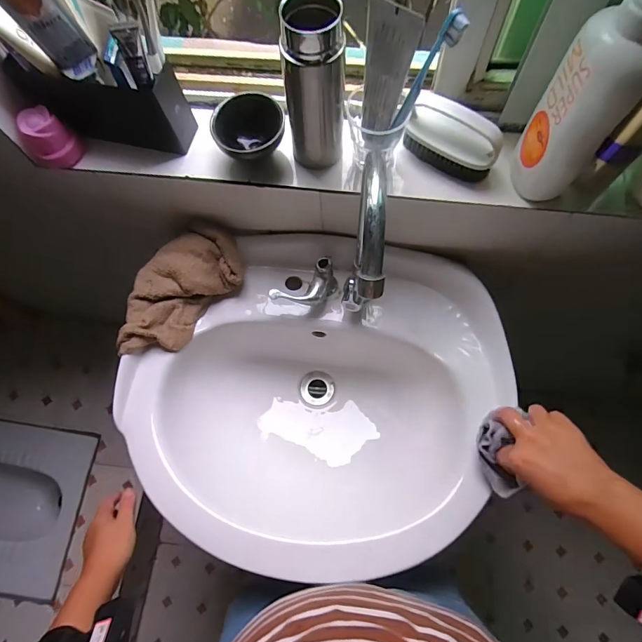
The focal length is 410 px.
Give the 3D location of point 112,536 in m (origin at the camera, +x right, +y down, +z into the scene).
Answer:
(-0.247, 0.256, 0.480)

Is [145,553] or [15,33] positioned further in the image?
[145,553]

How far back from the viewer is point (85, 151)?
1.825ft

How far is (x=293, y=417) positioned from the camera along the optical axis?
1.893ft

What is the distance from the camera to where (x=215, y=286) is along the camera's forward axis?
2.003 feet

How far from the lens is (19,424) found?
3.777ft

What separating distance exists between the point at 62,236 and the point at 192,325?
0.879 meters

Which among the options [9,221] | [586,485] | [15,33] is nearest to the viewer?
[586,485]

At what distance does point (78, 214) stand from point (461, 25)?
1.223 metres

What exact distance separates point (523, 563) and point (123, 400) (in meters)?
1.202

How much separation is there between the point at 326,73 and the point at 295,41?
0.140 ft

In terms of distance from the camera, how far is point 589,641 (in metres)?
1.093

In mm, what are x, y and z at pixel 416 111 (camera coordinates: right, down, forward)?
(114, -250, 506)

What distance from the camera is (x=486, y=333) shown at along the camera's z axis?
0.585 meters

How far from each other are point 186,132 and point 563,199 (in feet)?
1.544

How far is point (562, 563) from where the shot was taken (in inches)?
45.05

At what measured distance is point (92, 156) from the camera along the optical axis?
22.22 inches

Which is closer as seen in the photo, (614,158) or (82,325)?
(614,158)

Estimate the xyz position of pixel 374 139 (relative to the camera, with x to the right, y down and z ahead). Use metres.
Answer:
(0.061, -0.207, 0.483)

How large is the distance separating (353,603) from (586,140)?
506 millimetres

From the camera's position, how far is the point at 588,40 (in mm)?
356

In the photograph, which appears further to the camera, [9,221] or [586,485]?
[9,221]

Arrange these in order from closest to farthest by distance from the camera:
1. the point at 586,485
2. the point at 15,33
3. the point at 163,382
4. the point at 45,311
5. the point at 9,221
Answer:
the point at 586,485 → the point at 15,33 → the point at 163,382 → the point at 9,221 → the point at 45,311
